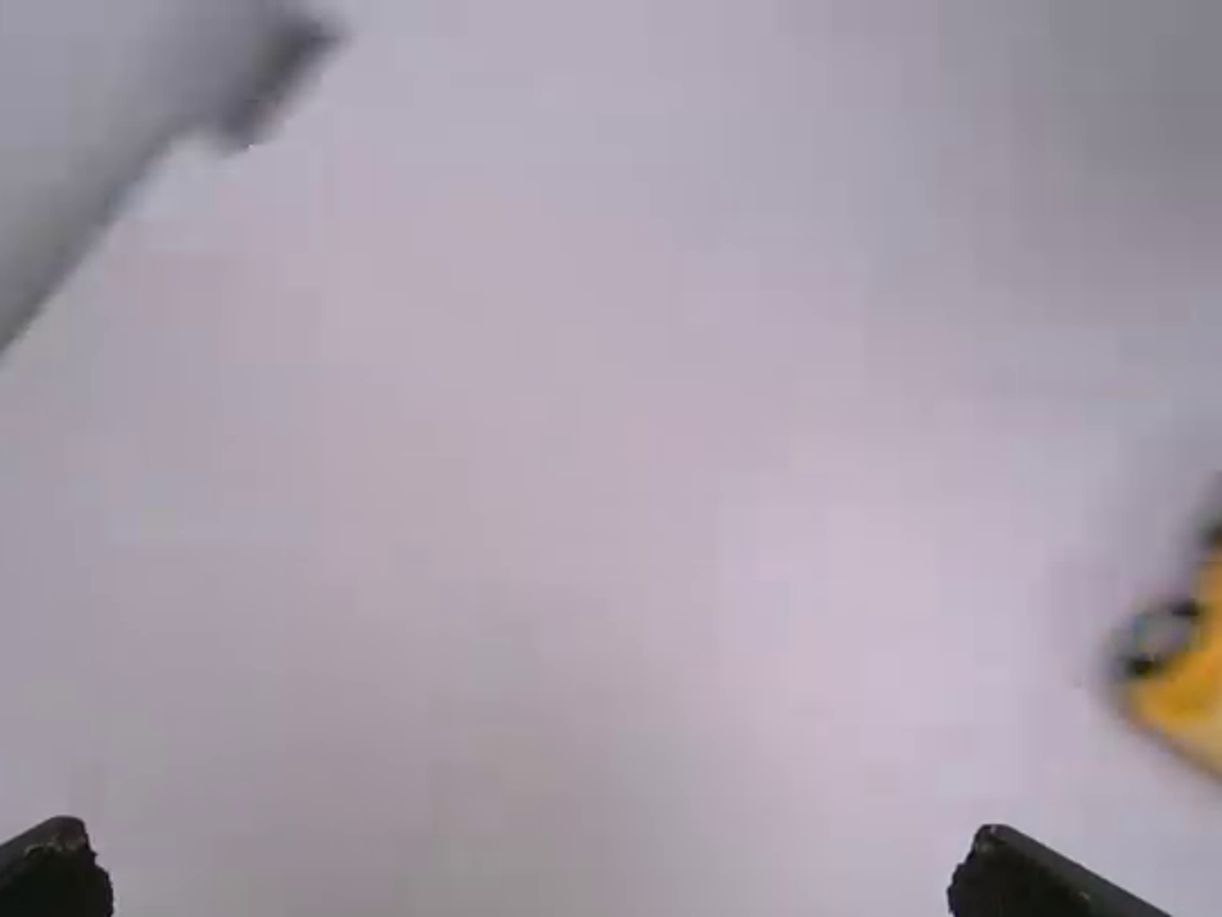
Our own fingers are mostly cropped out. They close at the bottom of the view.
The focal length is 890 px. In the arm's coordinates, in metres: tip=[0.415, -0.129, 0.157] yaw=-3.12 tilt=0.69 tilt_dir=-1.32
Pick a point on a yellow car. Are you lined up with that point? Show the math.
Yellow car: pixel (1173, 684)
Where the gripper would land, going straight down: (634, 785)
Gap right in the image ≈ 0.152 m
Gap up in the image ≈ 0.029 m
Image right, in the arm's axes = (cos(yaw), sin(yaw)) = (cos(-3.12), sin(-3.12)) = (-1.000, -0.022)
Image up, in the arm's axes = (-sin(yaw), cos(yaw)) = (0.022, -1.000)
Move = gap right × image right + gap up × image up = 0.152 × (-1.000, -0.022) + 0.029 × (0.022, -1.000) = (-0.151, -0.032) m
Goal = tip + move = (0.415, -0.129) + (-0.151, -0.032) = (0.264, -0.161) m
Distance to move = √((-0.151)² + (-0.032)²) = 0.154 m
Lined up (within 0.02 m)? 0.154 ≥ 0.02, so no
